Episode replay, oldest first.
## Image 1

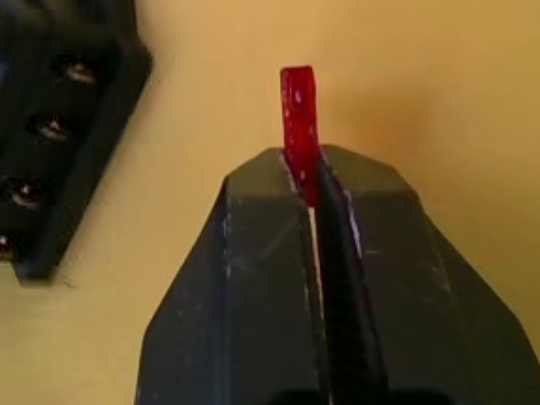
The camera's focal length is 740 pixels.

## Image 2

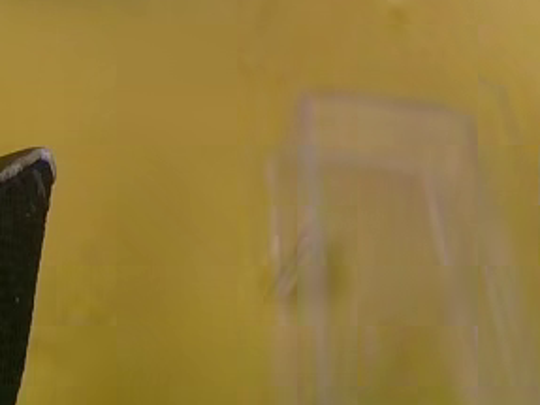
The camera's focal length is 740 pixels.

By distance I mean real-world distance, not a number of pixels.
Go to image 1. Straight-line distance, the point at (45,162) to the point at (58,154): 0.3cm.
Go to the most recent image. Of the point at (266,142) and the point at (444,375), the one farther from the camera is the point at (266,142).
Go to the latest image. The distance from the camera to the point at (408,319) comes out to 14.3cm.
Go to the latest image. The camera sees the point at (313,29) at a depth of 17.8cm.
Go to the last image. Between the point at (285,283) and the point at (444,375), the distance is 3.3cm.
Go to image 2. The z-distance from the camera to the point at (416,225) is 15.4cm.
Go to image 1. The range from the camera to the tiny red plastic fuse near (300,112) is 10.0cm.
